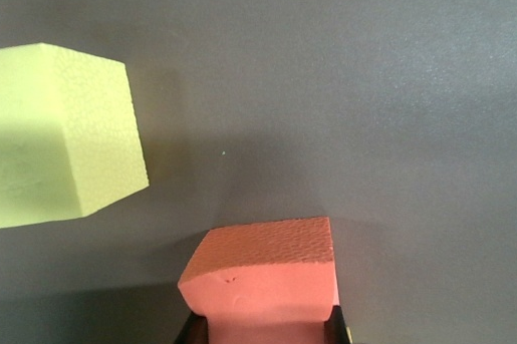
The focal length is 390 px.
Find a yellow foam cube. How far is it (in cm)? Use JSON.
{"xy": [56, 153], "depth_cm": 13.1}
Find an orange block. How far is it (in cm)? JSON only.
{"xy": [260, 279], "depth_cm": 13.6}
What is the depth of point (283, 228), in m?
0.181
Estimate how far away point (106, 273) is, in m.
0.203
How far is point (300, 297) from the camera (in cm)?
13.7
